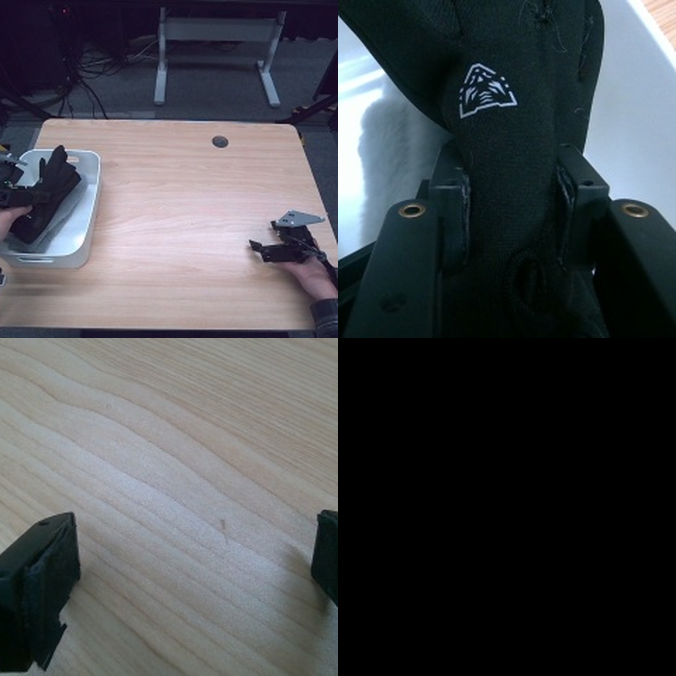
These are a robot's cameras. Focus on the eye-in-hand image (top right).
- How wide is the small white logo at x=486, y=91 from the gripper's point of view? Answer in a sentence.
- The real width of the small white logo at x=486, y=91 is roughly 1.6 centimetres.
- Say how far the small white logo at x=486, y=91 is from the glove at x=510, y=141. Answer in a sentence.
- The small white logo at x=486, y=91 and the glove at x=510, y=141 sit about 1.8 centimetres from each other.
